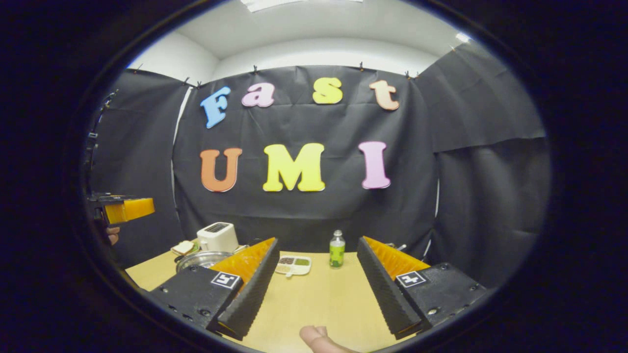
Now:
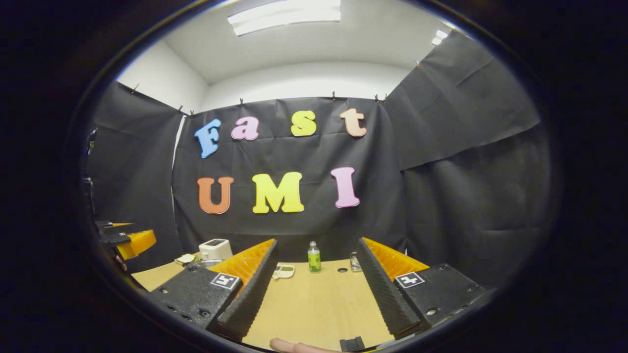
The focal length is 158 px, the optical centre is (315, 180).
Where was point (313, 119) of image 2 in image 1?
[338, 87]
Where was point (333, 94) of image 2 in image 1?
[361, 65]
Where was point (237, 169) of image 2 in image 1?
[246, 139]
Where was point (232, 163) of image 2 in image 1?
[242, 132]
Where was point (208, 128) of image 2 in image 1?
[216, 97]
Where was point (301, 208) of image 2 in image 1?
[321, 186]
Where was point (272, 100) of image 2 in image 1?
[290, 66]
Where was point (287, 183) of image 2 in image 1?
[305, 155]
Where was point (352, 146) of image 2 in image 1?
[382, 119]
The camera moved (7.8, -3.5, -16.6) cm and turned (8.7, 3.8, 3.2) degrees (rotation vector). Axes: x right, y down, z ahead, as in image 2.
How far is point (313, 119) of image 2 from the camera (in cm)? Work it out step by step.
Match in image 1: (338, 87)
Lens distortion: too large to triangulate
Depth ~ 119.2 cm
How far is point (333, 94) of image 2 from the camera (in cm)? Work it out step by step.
Match in image 1: (361, 65)
Lens distortion: too large to triangulate
Depth ~ 125.2 cm
